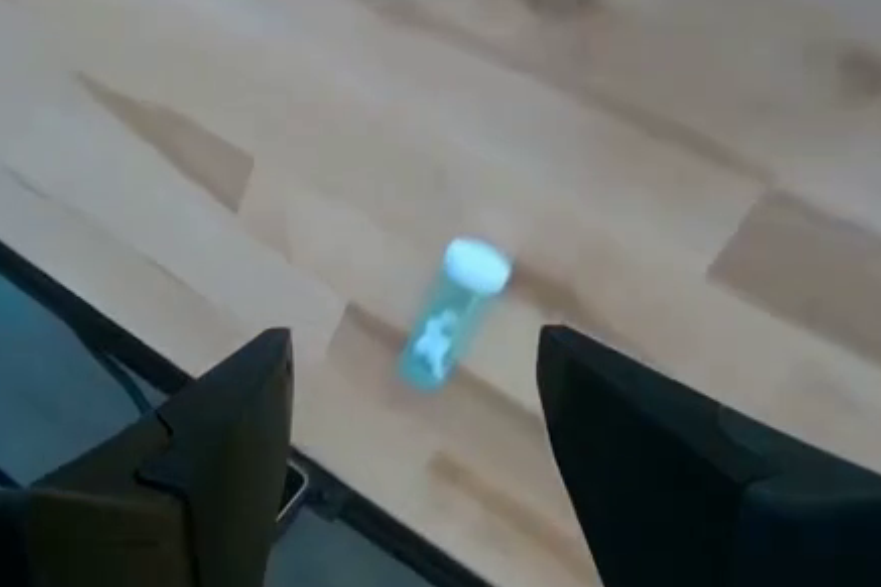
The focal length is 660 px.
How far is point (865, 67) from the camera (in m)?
0.21
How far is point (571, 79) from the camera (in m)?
0.24
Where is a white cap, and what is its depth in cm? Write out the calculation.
Position in the image: (478, 267)
Edge pixels: (445, 250), (507, 281)
Span in pixels = √((507 − 445)² + (281 − 250)²) = 69 px
Actual span ≈ 2.8 cm
Depth = focal length × actual span / span in pixels = 660 × 2.8 / 69 = 26.8 cm
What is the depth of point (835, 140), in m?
0.22
